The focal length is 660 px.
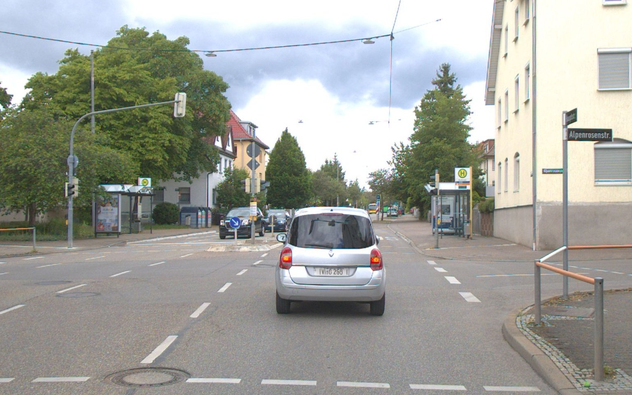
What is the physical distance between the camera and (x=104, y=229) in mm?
36265

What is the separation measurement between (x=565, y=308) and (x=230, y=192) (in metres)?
54.7

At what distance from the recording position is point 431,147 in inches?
2676

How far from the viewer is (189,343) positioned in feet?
25.4

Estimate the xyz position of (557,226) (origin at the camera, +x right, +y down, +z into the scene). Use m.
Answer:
(8.50, 0.97, 23.14)

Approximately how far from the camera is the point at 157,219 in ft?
181

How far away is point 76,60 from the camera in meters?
48.9

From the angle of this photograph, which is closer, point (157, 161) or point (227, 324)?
point (227, 324)

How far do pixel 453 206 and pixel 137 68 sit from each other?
2438cm

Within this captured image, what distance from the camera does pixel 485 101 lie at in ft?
115

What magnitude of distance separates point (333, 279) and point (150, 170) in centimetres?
3939

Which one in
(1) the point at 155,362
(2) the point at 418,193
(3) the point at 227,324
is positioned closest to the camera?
(1) the point at 155,362

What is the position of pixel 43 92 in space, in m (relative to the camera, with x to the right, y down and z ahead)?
(-18.53, -6.79, 45.08)

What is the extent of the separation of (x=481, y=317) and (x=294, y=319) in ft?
9.42

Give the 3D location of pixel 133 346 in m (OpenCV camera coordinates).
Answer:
(-2.10, 1.63, 7.60)

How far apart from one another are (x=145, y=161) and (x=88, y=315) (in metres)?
36.1

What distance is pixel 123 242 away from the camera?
112 feet

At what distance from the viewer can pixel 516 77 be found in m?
28.1

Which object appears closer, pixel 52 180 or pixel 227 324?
pixel 227 324

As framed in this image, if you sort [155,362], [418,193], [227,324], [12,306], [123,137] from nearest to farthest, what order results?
1. [155,362]
2. [227,324]
3. [12,306]
4. [123,137]
5. [418,193]

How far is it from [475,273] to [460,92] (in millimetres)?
52513

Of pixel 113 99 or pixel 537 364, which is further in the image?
pixel 113 99

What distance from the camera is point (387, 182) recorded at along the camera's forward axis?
72425 mm
